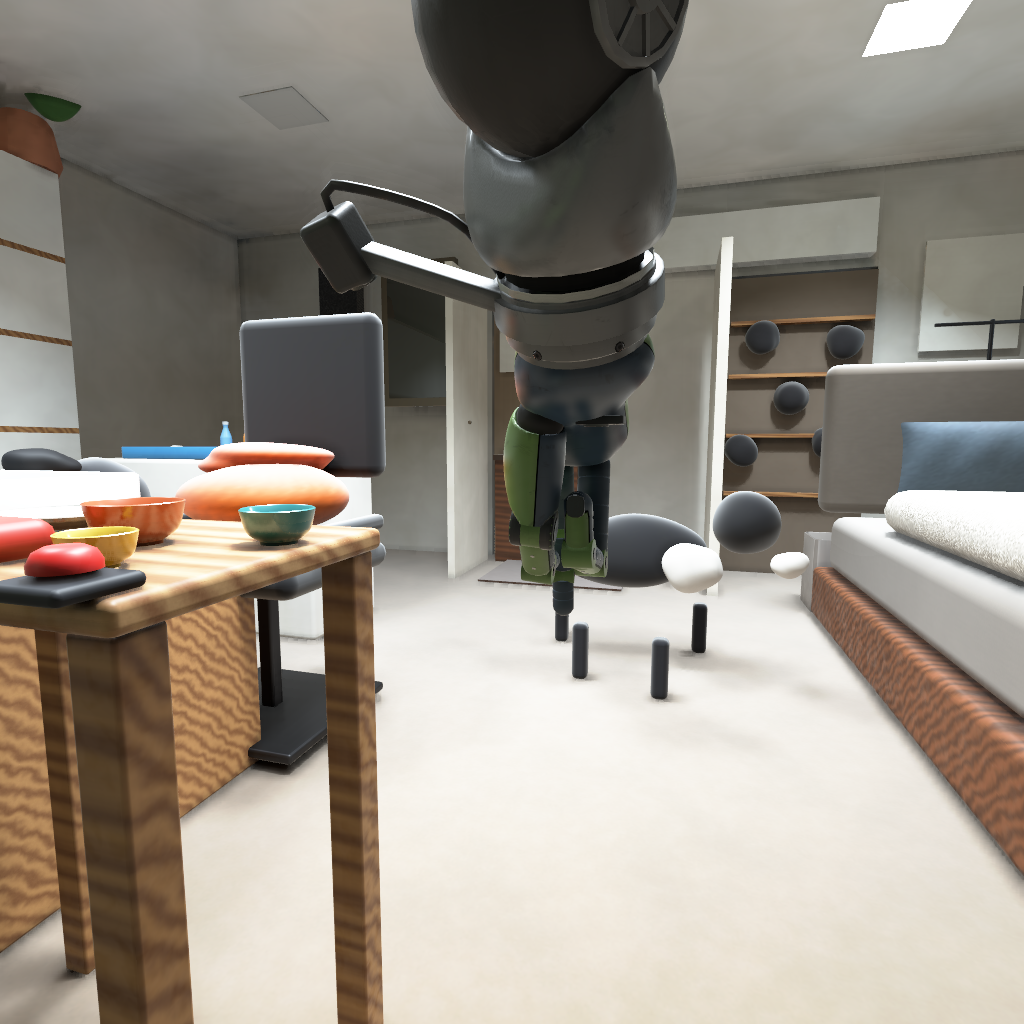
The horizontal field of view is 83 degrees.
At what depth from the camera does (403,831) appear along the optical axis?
1.34 metres

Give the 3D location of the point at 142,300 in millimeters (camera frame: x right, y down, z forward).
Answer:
(-2689, -1539, 4202)

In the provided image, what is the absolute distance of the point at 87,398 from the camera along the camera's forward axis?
3837 millimetres

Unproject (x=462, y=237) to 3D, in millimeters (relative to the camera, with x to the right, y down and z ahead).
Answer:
(-387, -2145, 4511)

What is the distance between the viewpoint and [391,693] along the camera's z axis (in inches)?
82.16

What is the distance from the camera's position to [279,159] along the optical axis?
3643 mm

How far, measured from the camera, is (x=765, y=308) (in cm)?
389.9

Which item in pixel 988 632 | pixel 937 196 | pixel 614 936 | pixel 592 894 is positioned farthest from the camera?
pixel 937 196

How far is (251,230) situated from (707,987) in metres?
5.61

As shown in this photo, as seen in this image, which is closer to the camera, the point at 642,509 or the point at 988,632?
the point at 988,632

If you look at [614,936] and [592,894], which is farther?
[592,894]

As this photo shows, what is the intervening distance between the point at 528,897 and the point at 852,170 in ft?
14.83

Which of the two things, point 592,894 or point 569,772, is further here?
point 569,772

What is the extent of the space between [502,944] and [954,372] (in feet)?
10.08

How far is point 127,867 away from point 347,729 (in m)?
0.33

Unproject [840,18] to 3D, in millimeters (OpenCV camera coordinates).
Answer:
(1382, -2077, 2430)

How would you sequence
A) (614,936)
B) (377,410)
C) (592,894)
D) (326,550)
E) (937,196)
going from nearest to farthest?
1. (326,550)
2. (614,936)
3. (592,894)
4. (377,410)
5. (937,196)

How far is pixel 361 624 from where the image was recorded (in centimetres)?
76.8

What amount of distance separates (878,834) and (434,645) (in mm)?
1737

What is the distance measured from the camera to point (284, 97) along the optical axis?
2.98 meters

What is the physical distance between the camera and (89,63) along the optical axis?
272.9 centimetres

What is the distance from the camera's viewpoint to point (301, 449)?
1.79 m

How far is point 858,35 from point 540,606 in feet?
9.93
